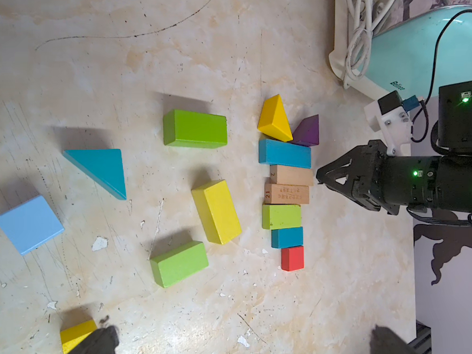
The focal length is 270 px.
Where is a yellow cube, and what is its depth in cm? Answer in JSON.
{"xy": [212, 196], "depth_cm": 28.1}
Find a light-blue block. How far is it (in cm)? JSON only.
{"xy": [28, 223], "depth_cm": 19.0}
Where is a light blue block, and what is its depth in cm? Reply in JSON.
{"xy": [277, 152], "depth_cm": 36.0}
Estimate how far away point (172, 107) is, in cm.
28.9
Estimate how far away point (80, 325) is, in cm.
22.8
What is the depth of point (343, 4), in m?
0.429
